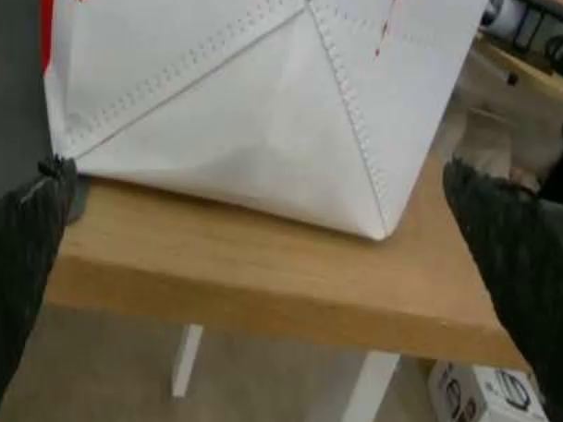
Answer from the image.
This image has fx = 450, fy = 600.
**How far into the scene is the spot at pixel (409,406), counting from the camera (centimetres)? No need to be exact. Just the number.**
139

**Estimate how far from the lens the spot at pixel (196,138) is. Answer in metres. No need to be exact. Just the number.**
0.22

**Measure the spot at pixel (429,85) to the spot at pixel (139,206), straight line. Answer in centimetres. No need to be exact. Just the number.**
16

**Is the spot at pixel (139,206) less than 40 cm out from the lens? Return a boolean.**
true

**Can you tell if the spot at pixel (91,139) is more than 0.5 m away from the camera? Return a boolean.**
false

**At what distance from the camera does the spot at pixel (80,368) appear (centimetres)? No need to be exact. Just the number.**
108

